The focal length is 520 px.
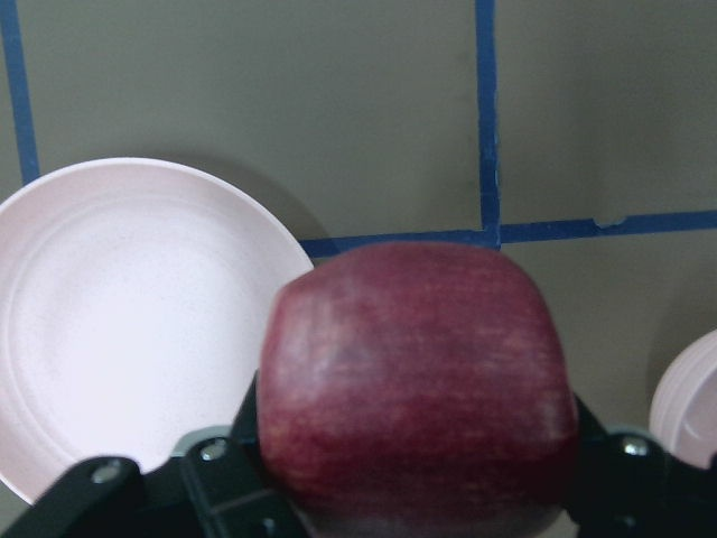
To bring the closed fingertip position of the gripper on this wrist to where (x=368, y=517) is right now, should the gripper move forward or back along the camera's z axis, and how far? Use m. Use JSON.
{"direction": "back", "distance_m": 0.052}

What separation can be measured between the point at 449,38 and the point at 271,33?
3.55 inches

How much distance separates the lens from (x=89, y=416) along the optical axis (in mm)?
288

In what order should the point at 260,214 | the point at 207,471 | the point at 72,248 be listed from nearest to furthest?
the point at 207,471
the point at 260,214
the point at 72,248

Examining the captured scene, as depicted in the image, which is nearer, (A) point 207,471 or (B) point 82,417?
(A) point 207,471

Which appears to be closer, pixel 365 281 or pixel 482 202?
pixel 365 281

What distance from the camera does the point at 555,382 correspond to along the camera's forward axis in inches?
4.48

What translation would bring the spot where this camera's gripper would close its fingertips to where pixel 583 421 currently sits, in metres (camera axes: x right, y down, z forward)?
(0.038, -0.003, -0.039)

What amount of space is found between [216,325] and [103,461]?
17.7cm

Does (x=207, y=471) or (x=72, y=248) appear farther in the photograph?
(x=72, y=248)

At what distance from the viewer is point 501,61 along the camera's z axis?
266mm

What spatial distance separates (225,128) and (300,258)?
82 mm

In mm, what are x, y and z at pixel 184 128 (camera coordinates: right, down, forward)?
(-95, -72, 272)

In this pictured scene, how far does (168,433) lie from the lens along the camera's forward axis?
0.289 meters

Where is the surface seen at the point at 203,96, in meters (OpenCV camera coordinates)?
(-0.085, -0.088, 0.270)

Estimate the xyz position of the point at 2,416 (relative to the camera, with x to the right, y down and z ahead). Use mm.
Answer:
(-196, 80, 279)

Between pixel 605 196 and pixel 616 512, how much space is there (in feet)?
0.737

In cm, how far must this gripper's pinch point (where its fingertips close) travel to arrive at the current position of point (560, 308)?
15.7

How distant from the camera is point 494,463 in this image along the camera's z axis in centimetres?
10.5

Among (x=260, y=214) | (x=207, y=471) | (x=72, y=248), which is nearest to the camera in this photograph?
(x=207, y=471)

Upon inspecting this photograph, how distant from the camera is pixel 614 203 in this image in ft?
0.904

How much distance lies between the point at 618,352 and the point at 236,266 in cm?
21.1

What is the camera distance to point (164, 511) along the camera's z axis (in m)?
0.095

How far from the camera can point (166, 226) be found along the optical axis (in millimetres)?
269

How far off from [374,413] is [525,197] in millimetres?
201

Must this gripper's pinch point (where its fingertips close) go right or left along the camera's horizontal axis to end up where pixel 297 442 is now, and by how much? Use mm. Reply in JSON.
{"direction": "left", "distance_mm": 26}

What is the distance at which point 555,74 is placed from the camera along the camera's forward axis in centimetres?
26.7
